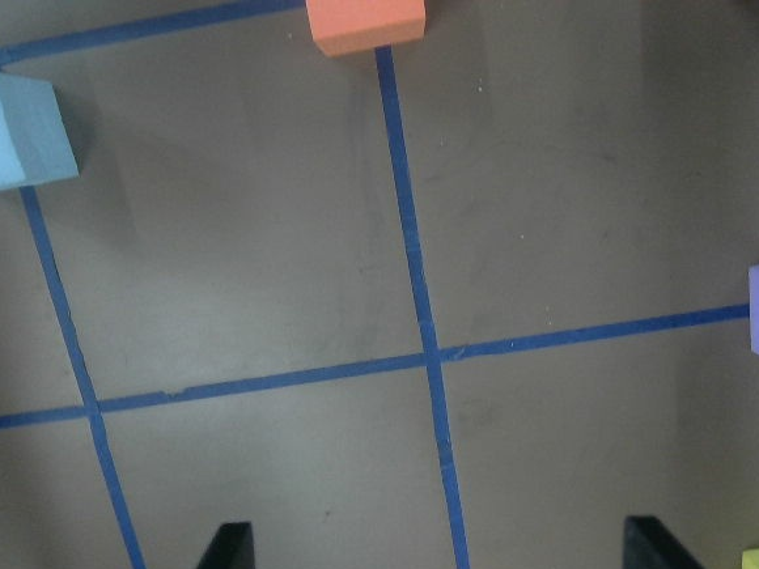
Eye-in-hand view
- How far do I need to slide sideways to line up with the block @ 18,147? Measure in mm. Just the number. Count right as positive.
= -218
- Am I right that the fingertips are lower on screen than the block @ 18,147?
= yes
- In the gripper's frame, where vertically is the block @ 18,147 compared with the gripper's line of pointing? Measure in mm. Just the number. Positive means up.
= 130
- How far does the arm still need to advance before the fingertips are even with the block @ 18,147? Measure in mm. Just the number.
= 191
